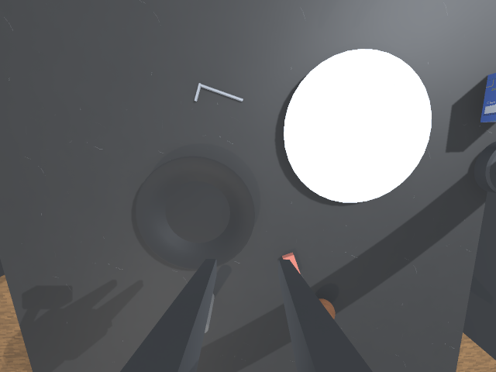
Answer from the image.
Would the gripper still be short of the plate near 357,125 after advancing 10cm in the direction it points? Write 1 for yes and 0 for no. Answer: 1
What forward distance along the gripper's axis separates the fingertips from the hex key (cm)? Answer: Approximately 22.4cm.
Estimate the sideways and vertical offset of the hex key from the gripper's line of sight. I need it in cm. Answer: Adjust 5.0cm left and 15.0cm up.
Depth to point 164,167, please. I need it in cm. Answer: The depth is 31.9cm.
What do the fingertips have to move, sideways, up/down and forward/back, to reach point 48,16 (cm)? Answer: About 28.1cm left, 24.8cm up and 22.3cm forward.
